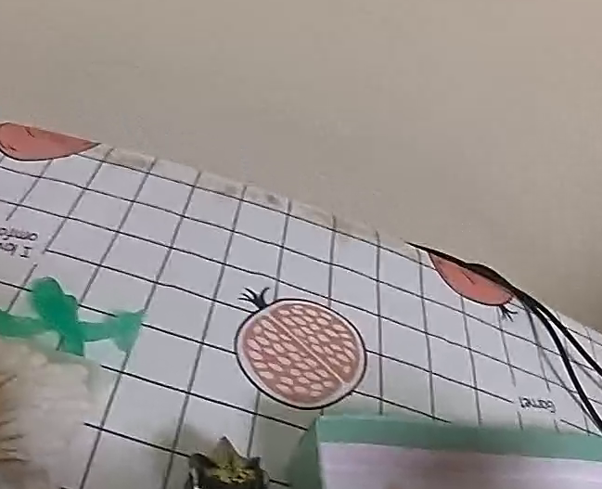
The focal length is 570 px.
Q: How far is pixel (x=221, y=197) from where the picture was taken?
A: The camera is 34 cm from pixel (x=221, y=197).
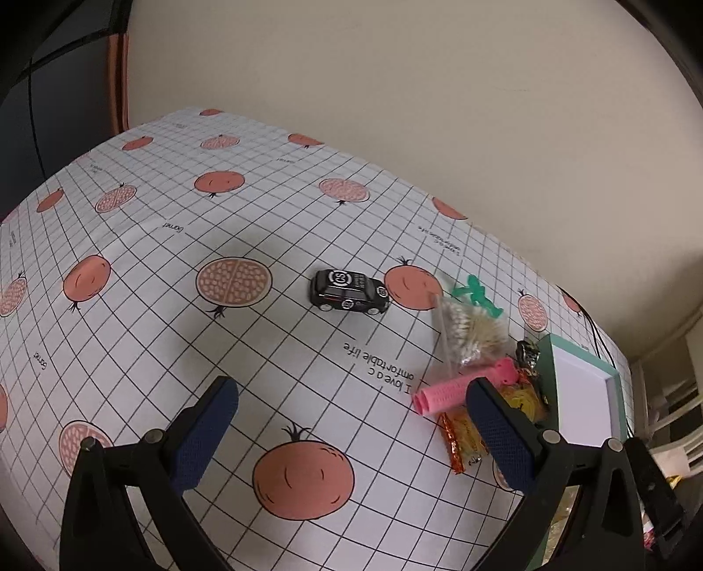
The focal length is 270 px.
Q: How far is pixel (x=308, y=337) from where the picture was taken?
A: The camera is 22 cm from pixel (x=308, y=337).
